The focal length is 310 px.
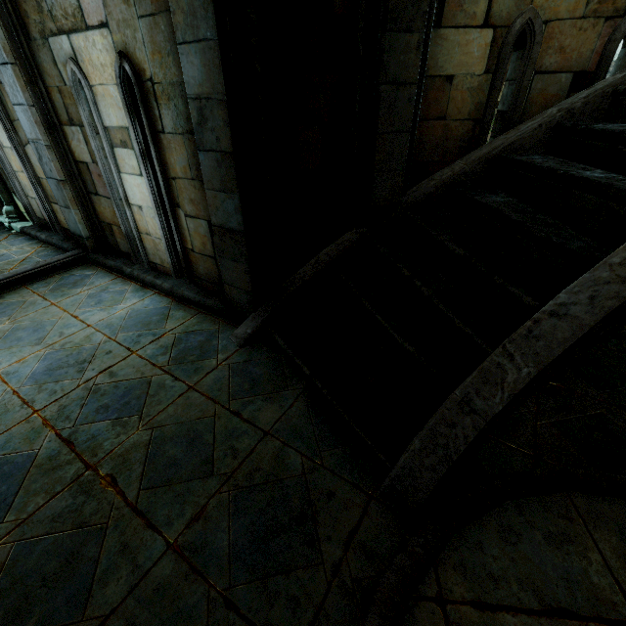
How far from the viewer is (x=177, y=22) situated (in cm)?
240

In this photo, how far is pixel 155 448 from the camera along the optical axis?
250cm

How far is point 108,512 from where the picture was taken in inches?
83.4

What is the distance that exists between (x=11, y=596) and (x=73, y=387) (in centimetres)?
166

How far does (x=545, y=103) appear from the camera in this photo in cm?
329

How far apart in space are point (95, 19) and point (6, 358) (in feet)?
11.8

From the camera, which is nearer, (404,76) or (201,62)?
(201,62)

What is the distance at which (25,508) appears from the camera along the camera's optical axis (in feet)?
7.04

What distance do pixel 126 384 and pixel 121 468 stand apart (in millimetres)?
918

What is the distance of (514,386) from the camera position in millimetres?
1785

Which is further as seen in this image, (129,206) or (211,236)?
(129,206)

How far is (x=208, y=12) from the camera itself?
2232 millimetres

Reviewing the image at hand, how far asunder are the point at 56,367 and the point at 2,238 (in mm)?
5209

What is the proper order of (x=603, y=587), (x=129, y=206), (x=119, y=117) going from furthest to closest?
(x=129, y=206) > (x=119, y=117) > (x=603, y=587)

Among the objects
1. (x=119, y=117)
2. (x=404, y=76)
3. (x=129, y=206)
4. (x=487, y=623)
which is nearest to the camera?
(x=487, y=623)

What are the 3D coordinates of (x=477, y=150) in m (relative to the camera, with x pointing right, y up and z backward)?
(1.77, 1.75, -3.37)

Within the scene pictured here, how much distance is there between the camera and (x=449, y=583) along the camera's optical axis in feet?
5.88

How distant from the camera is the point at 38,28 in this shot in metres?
3.59

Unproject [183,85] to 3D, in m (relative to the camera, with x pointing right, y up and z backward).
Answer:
(-1.20, 2.10, -2.90)

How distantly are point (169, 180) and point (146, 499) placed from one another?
10.6ft

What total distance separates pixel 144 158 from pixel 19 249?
4.20 metres

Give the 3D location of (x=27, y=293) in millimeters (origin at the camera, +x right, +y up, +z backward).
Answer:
(-4117, 275, -4520)

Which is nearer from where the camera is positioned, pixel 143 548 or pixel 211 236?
pixel 143 548
